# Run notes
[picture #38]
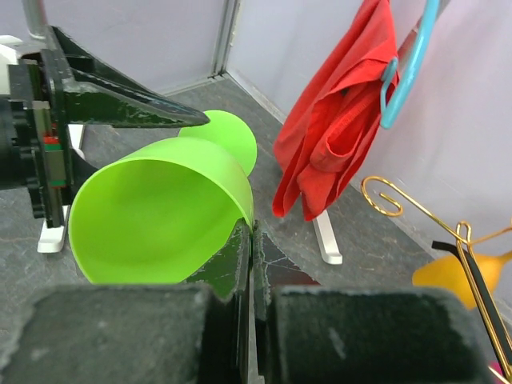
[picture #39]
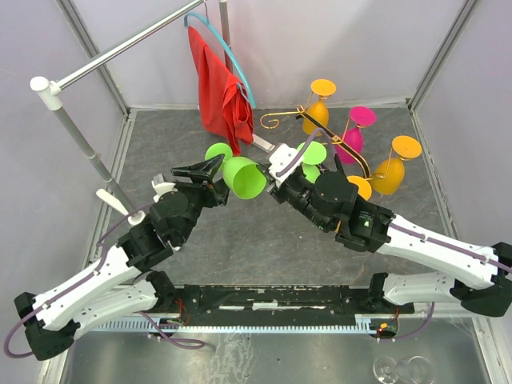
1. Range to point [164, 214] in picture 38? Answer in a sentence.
It's roughly 18.7 centimeters from the lens.
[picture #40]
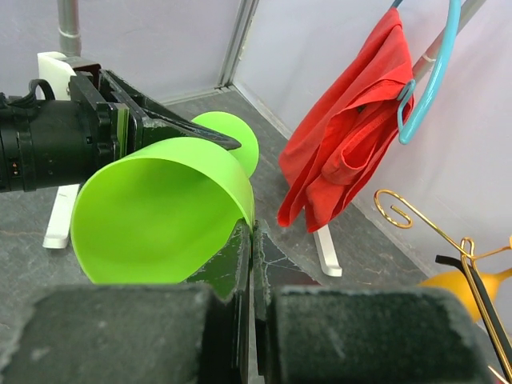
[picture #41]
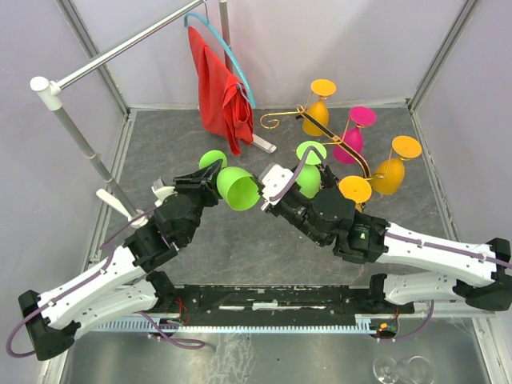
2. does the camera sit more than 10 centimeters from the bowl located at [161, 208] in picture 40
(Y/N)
Y
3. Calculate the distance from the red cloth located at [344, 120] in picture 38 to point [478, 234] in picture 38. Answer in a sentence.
My estimate is 44.3 centimeters.
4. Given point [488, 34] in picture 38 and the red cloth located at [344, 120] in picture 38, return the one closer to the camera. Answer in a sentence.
That would be the red cloth located at [344, 120] in picture 38.
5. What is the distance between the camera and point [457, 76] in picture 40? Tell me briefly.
53.3 centimeters or so.
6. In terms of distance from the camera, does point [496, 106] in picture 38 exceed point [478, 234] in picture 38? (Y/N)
N
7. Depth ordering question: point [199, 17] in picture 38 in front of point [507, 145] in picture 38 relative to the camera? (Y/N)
N
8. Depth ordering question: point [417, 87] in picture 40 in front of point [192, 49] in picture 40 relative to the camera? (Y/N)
Y
